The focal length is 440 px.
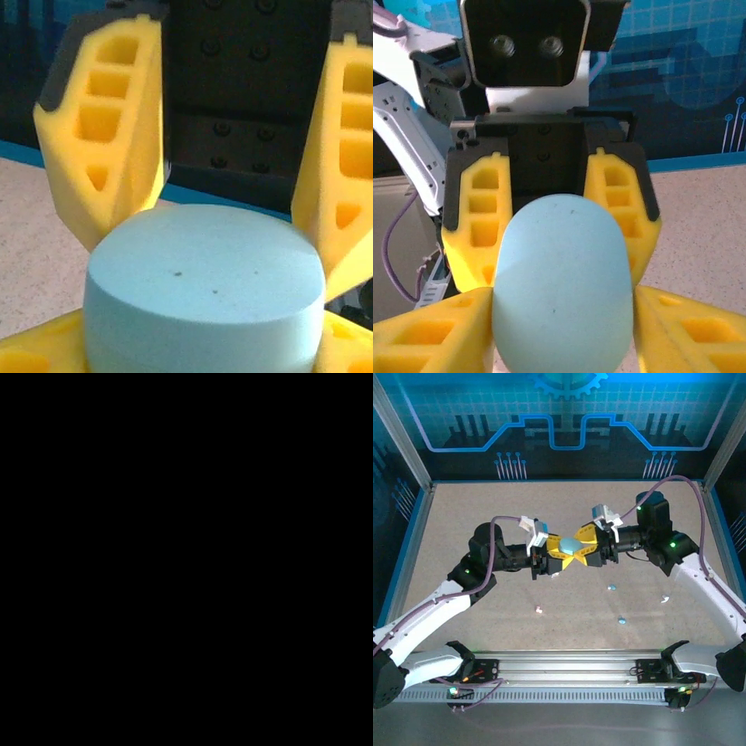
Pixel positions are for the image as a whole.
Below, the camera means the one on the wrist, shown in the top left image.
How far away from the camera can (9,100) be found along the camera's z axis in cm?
78.2

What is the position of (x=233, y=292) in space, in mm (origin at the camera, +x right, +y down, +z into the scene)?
(7, 16, 65)

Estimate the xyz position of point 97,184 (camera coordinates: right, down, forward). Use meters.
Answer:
(-0.020, 0.000, 0.097)

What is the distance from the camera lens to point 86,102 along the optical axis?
0.104 meters

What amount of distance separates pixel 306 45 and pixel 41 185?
2.086 ft

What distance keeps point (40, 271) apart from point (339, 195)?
51.6 cm

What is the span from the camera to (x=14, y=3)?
2.275 feet

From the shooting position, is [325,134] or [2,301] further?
[2,301]

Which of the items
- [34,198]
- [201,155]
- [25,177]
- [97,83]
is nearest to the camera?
[97,83]

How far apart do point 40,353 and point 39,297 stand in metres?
0.477

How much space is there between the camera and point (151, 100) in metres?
0.113

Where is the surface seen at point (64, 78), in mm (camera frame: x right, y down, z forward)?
(-30, -27, 108)

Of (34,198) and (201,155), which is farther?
(34,198)

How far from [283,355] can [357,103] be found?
2.50 inches

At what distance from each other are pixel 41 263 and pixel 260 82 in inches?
19.11

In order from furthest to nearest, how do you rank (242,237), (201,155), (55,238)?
(55,238), (201,155), (242,237)

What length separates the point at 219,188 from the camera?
2.546 feet

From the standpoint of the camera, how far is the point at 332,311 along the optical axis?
0.573 meters

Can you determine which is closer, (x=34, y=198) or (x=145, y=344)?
(x=145, y=344)

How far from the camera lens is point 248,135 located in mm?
155

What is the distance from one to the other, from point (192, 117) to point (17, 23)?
667 mm

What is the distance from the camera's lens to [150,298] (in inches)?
2.47

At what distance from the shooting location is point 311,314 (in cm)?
6.5
